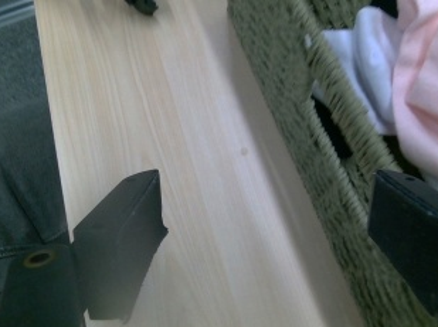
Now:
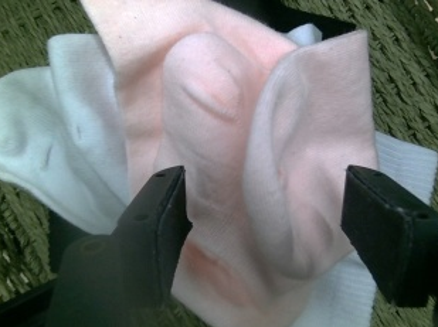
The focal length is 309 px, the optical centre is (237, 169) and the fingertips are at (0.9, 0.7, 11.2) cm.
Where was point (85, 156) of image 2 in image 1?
[372, 71]
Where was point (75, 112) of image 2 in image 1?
[373, 46]
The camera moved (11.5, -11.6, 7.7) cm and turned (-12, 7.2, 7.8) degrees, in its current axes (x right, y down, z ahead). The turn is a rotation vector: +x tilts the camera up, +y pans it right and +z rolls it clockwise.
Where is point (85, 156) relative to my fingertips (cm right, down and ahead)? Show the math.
Match in image 1: (372, 71)
Lens distortion: small
With the camera's turn undone = (372, 71) rotated by (12, -7.2, -7.8) degrees = (319, -16)
Shift in x = 319 − 85 = 234 px
Pixels from centre = 319 − 237 = 82 px
Depth = (focal length × move right − pixels from centre × move ahead) / shift = (309 × 11.5 − 82 × 7.7) / 234 = (3553.5 − 631.4) / 234 = 2922.1 / 234 = 12.5 cm
Right of the camera = (x − centre x) × depth / focal length = (85 − 237) × 12.5 / 309 = -6.1 cm
Down from the camera = (y − centre y) × depth / focal length = (156 − 169) × 12.5 / 309 = -0.5 cm
From the fingertips = (right, down, depth) − fingertips = (-6.1, -0.5, 12.5) − (0.9, 0.7, 11.2) = (-7.0, -1.2, 1.3) cm
If I closed now, would that point be between the fingertips? no
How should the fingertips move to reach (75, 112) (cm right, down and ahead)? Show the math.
Match in image 1: (373, 46)
Lens distortion: small
With the camera's turn undone = (373, 46) rotated by (12, -7.2, -7.8) degrees = (319, -46)
Shift in x = 319 − 75 = 244 px
Pixels from centre = 319 − 237 = 82 px
Depth = (focal length × move right − pixels from centre × move ahead) / shift = (309 × 11.5 − 82 × 7.7) / 244 = (3553.5 − 631.4) / 244 = 2922.1 / 244 = 12.0 cm
Right of the camera = (x − centre x) × depth / focal length = (75 − 237) × 12.0 / 309 = -6.3 cm
Down from the camera = (y − centre y) × depth / focal length = (112 − 169) × 12.0 / 309 = -2.2 cm
From the fingertips = (right, down, depth) − fingertips = (-6.3, -2.2, 12.0) − (0.9, 0.7, 11.2) = (-7.2, -2.9, 0.8) cm
If I closed now, would that point be between the fingertips? no
